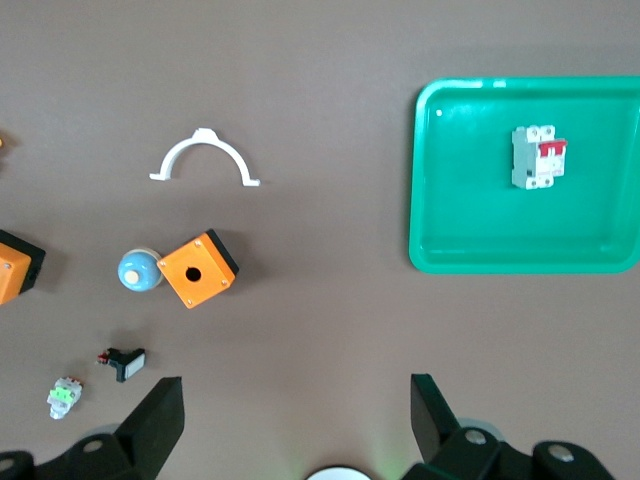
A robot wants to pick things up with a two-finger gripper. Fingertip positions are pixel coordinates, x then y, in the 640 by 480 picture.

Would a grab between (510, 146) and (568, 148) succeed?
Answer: Yes

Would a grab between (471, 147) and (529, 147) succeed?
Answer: No

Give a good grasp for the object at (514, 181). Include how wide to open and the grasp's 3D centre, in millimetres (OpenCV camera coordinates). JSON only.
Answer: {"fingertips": [[510, 159], [569, 156]], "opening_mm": 76, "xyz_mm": [284, -109, 501]}

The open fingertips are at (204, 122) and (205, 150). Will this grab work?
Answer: Yes

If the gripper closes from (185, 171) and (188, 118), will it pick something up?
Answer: Yes

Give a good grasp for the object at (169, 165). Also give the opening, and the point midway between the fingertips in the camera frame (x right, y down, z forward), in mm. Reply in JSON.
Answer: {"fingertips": [[206, 150], [207, 121]], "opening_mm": 39, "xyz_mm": [-160, -146, 535]}

